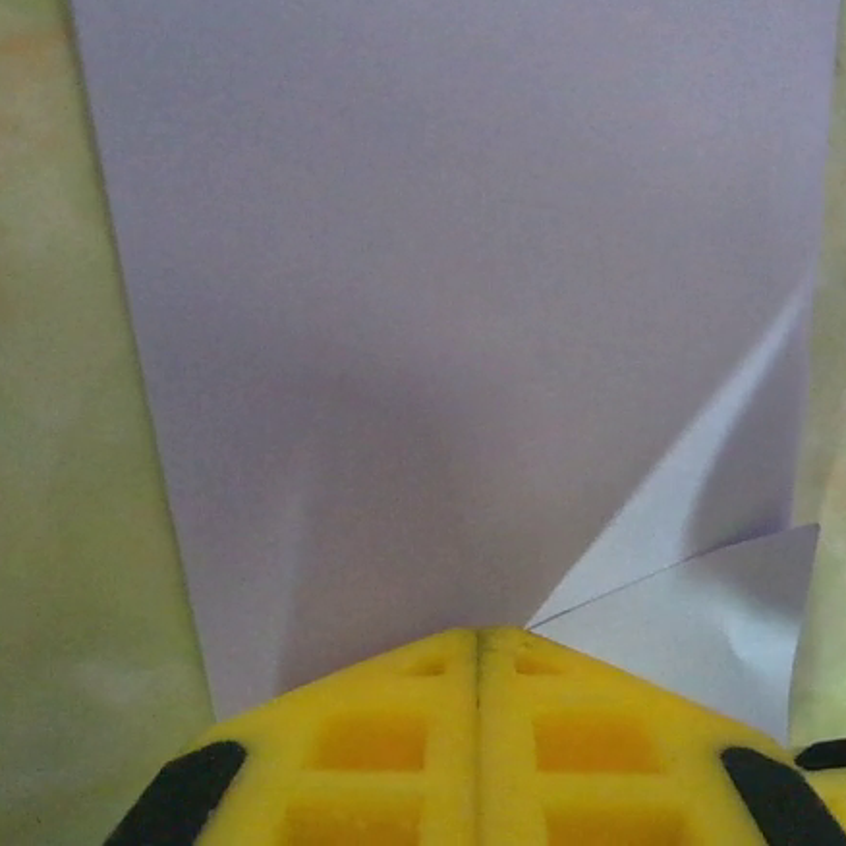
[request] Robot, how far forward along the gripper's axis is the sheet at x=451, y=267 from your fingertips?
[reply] Looks like 11 mm.
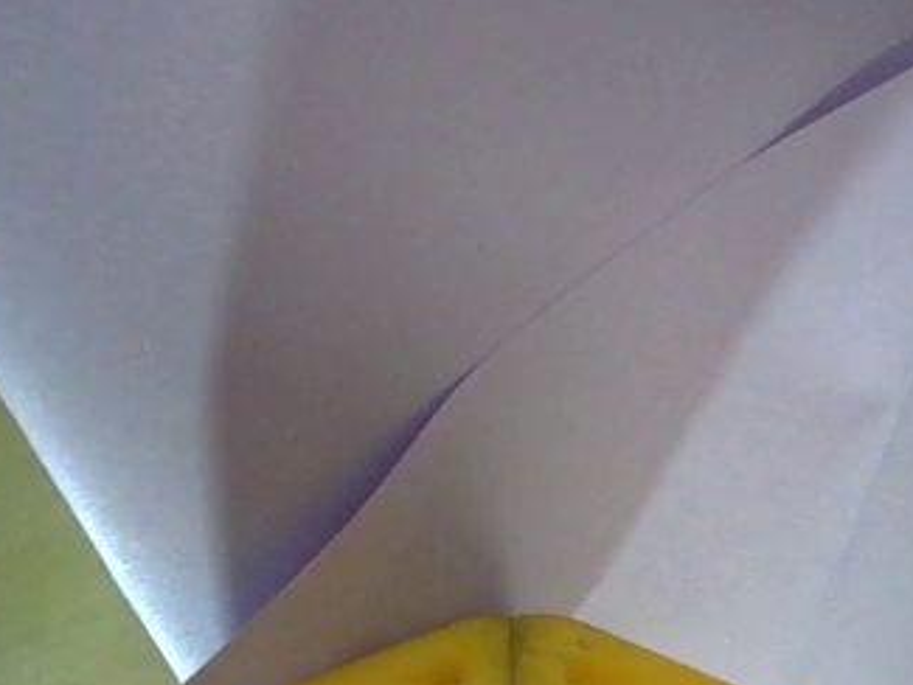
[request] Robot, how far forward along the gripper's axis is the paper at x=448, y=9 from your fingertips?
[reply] Looks like 6 mm.
